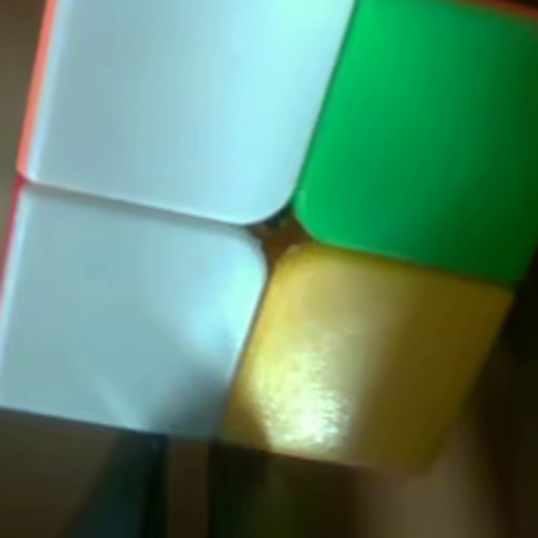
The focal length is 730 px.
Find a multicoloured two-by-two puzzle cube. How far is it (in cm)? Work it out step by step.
Pixel: (270, 77)
Endpoints: (24, 145), (537, 243)
Span in the image = √((537 − 24)² + (243 − 145)²) = 522 px
Physical span ≈ 5.4 cm
Depth = focal length × physical span ÷ span in the image = 730 × 5.4 ÷ 522 = 7.6 cm
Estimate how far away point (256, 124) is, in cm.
7.1
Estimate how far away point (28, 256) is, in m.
0.077
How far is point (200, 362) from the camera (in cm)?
8.0
